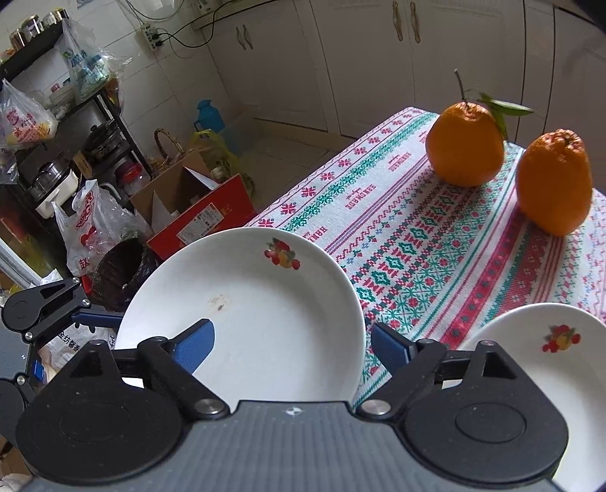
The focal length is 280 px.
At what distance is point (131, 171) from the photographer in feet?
3.825

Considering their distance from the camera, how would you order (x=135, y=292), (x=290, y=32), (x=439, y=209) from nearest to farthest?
1. (x=439, y=209)
2. (x=135, y=292)
3. (x=290, y=32)

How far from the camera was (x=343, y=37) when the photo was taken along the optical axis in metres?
0.769

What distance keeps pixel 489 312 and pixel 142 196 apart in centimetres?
100.3

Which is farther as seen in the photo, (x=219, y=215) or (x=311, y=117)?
(x=311, y=117)

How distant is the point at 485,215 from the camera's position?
208 millimetres

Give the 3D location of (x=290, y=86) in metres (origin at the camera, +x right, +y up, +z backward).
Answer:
(-0.012, 0.823, -1.154)

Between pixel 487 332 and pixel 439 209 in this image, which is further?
pixel 439 209

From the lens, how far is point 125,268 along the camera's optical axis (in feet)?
2.887

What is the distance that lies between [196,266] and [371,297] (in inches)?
5.12

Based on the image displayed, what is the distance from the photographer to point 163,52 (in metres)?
1.112

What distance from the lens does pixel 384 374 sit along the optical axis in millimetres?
158

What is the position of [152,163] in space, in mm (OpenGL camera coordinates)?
(-663, 455, -1161)

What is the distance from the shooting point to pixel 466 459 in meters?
0.035

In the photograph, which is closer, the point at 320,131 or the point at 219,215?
the point at 219,215

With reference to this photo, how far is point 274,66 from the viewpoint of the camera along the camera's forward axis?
1.107 metres

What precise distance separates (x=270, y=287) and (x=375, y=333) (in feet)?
0.292

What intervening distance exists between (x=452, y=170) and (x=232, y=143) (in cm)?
146.7

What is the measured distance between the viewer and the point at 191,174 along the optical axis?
93.0 cm

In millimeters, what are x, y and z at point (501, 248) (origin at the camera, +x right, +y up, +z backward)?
(171, 10, -186)

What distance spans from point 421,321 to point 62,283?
292mm

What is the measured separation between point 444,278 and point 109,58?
3.963 ft

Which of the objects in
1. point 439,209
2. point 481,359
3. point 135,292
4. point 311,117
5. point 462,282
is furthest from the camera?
point 311,117
